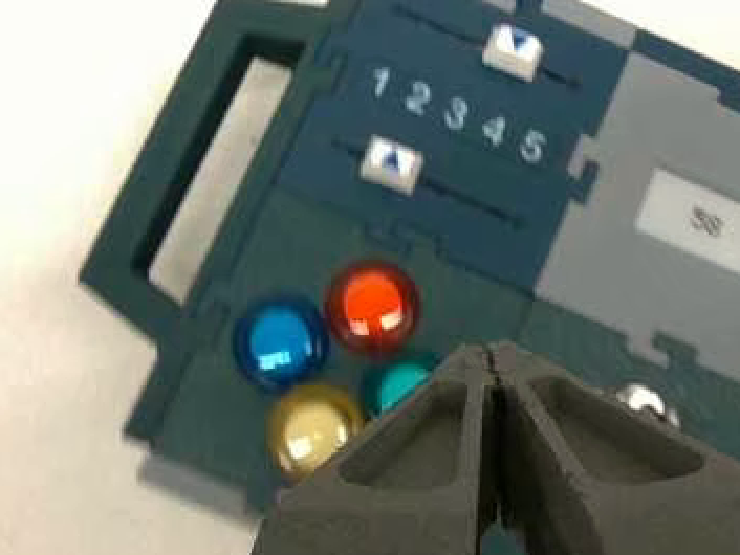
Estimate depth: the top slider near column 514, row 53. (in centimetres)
32.2cm
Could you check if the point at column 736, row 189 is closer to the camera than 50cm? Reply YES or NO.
YES
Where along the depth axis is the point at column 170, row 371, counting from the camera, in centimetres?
31.2cm
